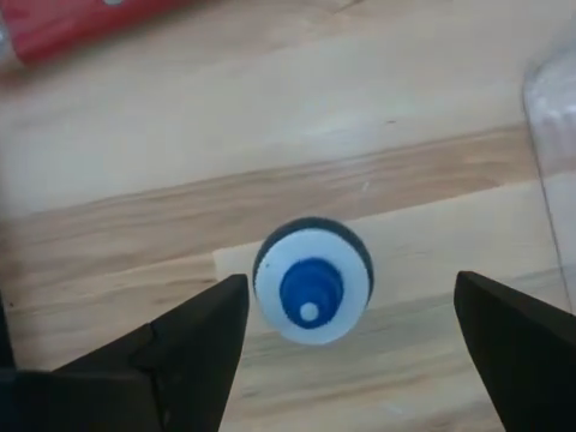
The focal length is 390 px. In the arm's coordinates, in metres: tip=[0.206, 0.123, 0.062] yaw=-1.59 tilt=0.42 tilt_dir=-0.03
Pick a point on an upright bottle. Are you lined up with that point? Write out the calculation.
Upright bottle: at (313, 282)
Where the gripper would land: (356, 286)
Error right in the image ≈ -0.013 m
Error up in the image ≈ 0.002 m
Image right, in the arm's axes = (cos(yaw), sin(yaw)) = (cos(-1.59), sin(-1.59)) = (-0.019, -1.000)
Image up, in the arm's axes = (-sin(yaw), cos(yaw)) = (1.000, -0.019)
Move = error right * image right + error up * image up = -0.013 * (-0.019, -1.000) + 0.002 * (1.000, -0.019) = (0.002, 0.013) m
Goal = tip + move = (0.206, 0.123) + (0.002, 0.013) = (0.208, 0.136) m
Distance to move = sqrt(0.002^2 + 0.013^2) = 0.013 m
Lined up (within 0.02 m)? 0.013 < 0.02, so yes
